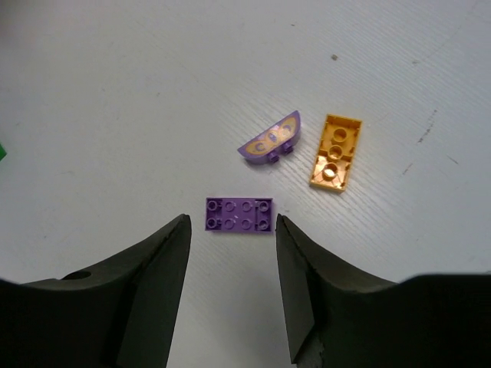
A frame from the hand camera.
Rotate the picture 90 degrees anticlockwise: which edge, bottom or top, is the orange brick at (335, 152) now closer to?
Top.
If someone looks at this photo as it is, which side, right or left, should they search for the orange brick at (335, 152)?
Right.
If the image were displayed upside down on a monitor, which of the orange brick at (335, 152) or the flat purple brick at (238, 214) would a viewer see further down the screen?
The orange brick.
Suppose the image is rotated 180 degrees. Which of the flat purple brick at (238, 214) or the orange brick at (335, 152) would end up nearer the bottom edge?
The orange brick.
